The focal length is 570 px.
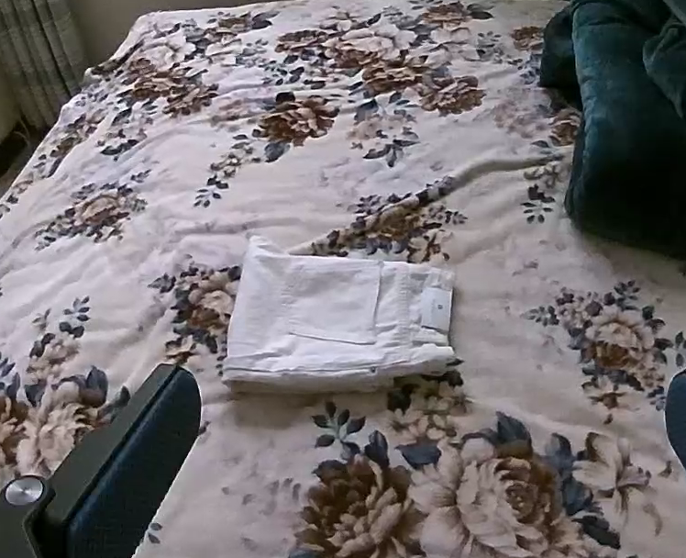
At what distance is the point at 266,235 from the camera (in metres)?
0.93

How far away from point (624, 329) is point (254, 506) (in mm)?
552

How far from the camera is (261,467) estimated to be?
68.0cm

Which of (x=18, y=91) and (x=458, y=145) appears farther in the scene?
(x=18, y=91)

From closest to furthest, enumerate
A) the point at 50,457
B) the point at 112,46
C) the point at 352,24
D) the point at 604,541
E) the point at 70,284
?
the point at 604,541 < the point at 50,457 < the point at 70,284 < the point at 352,24 < the point at 112,46

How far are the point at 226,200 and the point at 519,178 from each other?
52.4 cm

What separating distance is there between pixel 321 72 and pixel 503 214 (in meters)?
0.59

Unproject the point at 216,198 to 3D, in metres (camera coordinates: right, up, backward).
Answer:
(-0.232, 0.141, -1.007)

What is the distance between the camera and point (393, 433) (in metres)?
0.69

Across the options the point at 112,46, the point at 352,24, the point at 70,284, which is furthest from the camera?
the point at 112,46

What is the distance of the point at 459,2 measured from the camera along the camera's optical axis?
54.87 inches

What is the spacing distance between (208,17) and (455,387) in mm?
1329

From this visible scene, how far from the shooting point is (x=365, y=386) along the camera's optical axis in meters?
0.73

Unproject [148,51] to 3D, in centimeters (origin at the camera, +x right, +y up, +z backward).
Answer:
(-56.9, 61.2, -143.5)

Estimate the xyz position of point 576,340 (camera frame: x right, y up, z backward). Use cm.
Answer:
(32.1, -9.1, -73.9)

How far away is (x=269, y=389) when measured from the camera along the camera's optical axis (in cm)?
75.1

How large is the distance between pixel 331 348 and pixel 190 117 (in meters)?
0.70

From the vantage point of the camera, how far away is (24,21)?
5.736ft

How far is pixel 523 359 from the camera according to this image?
2.408 feet

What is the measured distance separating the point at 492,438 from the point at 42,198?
1003 millimetres

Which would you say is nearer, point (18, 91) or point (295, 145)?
point (295, 145)

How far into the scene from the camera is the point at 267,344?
2.468 feet

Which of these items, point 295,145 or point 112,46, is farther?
point 112,46
